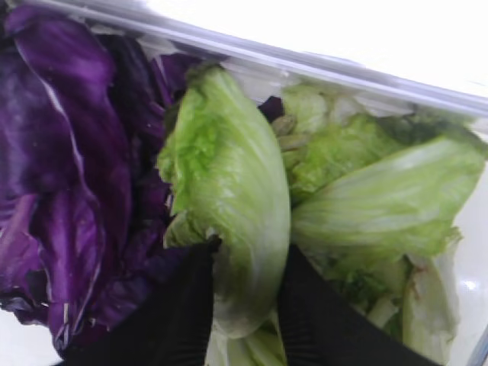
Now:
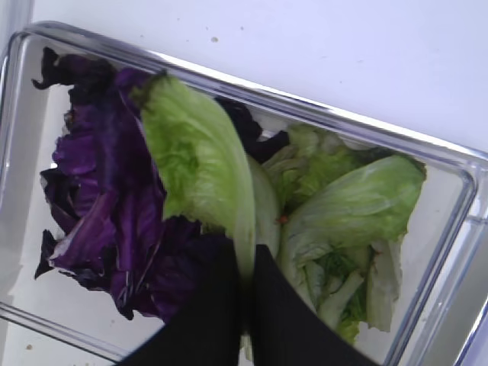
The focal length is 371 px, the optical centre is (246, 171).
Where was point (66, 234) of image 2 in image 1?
out of view
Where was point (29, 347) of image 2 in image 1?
out of view
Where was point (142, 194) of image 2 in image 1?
[76, 196]
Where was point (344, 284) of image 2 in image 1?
[368, 316]
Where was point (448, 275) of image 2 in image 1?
out of view
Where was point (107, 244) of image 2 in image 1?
[35, 266]
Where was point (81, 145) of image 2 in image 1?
out of view
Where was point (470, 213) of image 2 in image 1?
out of view
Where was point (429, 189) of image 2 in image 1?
[487, 172]
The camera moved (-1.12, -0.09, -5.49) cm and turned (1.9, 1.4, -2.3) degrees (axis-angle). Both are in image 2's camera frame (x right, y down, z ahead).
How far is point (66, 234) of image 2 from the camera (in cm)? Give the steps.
Same point in image 1: out of view, so can't triangulate
Depth by eye ≈ 19.8 cm
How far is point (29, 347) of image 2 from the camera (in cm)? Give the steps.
Same point in image 1: out of view, so can't triangulate
Depth by eye ≈ 24.3 cm
